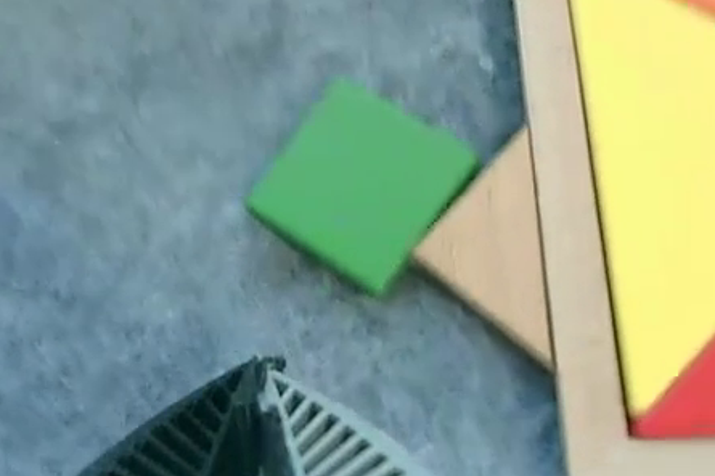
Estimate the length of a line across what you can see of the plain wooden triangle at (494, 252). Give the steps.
Physical size ~ 2.4 cm
Opposite edges: (415, 261), (540, 248)
Size in pixels = sqrt((540 - 415)**2 + (261 - 248)**2) = 126 px
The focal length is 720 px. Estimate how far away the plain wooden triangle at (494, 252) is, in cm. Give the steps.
Depth = focal length * physical size / size in pixels = 720 * 2.4 / 126 = 13.7 cm
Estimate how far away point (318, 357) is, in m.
0.156
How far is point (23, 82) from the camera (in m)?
0.198
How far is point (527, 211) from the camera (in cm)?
14.2
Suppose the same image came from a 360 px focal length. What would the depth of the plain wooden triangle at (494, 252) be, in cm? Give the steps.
Depth = focal length * physical size / size in pixels = 360 * 2.4 / 126 = 6.9 cm
